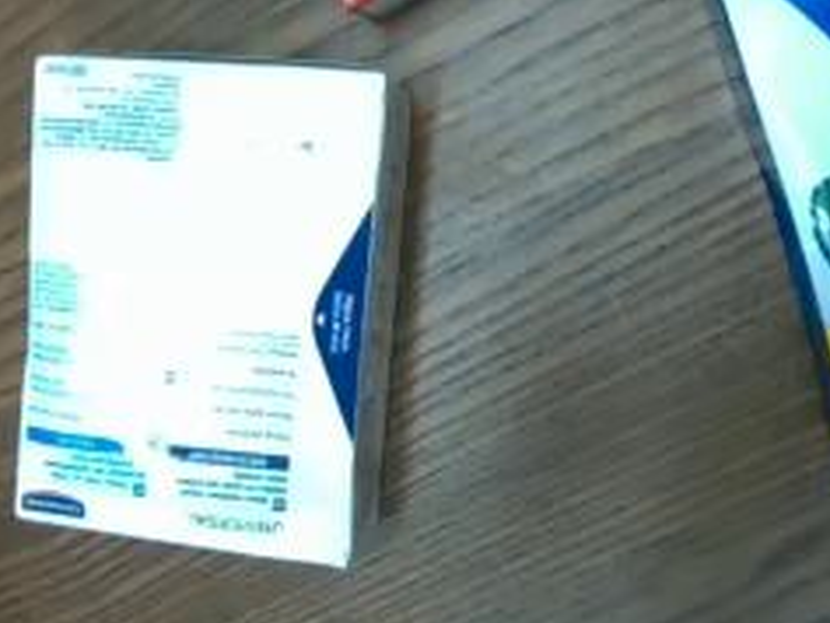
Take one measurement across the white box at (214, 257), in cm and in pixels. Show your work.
Physical size ≈ 10.8 cm
Opposite edges: (201, 549), (223, 59)
Size in the image = √((223 - 201)² + (549 - 59)²) = 490 px
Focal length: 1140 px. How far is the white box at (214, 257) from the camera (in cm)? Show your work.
Distance = focal length · physical size / size in the image = 1140 · 10.8 / 490 = 25.1 cm
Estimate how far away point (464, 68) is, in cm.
26.6
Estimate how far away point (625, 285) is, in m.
0.263
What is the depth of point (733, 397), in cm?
26.0
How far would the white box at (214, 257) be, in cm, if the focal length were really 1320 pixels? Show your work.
Distance = focal length · physical size / size in the image = 1320 · 10.8 / 490 = 29.1 cm
